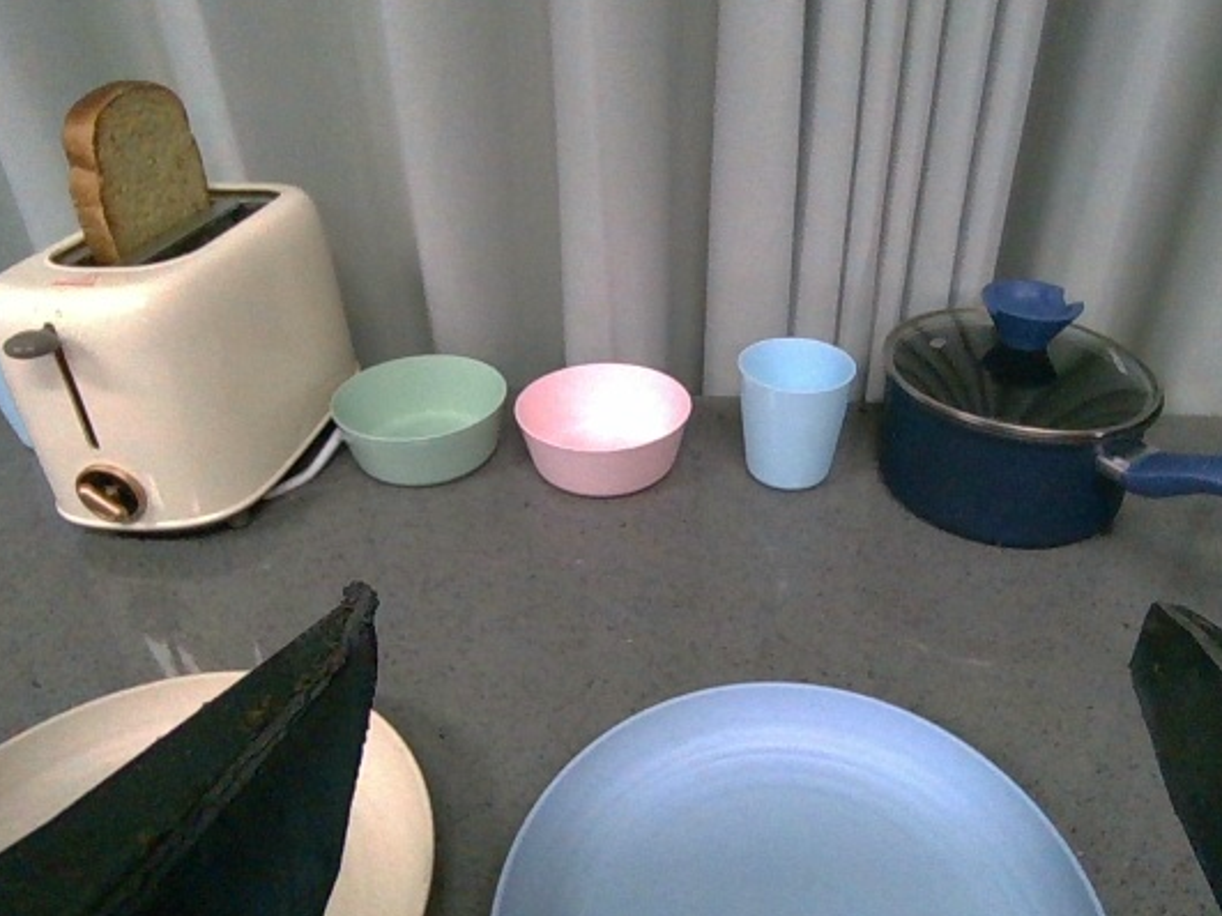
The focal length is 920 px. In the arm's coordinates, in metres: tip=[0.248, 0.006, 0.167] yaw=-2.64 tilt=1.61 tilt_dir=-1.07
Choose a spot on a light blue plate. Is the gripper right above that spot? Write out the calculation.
Light blue plate: pixel (802, 838)
Going straight down, the gripper lands: below the image
Gap right in the image ~ 0.038 m
Gap up in the image ~ 0.178 m
Image right, in the arm's axes = (cos(yaw), sin(yaw)) = (cos(-2.64), sin(-2.64)) = (-0.877, -0.481)
Image up, in the arm's axes = (-sin(yaw), cos(yaw)) = (0.481, -0.877)
Move = gap right * image right + gap up * image up = 0.038 * (-0.877, -0.481) + 0.178 * (0.481, -0.877) = (0.052, -0.174) m
Target = tip + move = (0.248, 0.006) + (0.052, -0.174) = (0.300, -0.168) m
Length of the move = sqrt(0.052**2 + (-0.174)**2) = 0.182 m
Lined up (within 0.02 m)? 0.182 >= 0.02, so no
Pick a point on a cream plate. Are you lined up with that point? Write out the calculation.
Cream plate: pixel (28, 804)
Going straight down, the gripper lands: below the image
Gap right in the image ~ -0.282 m
Gap up in the image ~ 0.180 m
Image right, in the arm's axes = (cos(yaw), sin(yaw)) = (cos(-2.64), sin(-2.64)) = (-0.877, -0.481)
Image up, in the arm's axes = (-sin(yaw), cos(yaw)) = (0.481, -0.877)
Move = gap right * image right + gap up * image up = -0.282 * (-0.877, -0.481) + 0.180 * (0.481, -0.877) = (0.334, -0.022) m
Target = tip + move = (0.248, 0.006) + (0.334, -0.022) = (0.582, -0.016) m
Length of the move = sqrt(0.334**2 + (-0.022)**2) = 0.335 m
Lined up (within 0.02 m)? 0.335 >= 0.02, so no
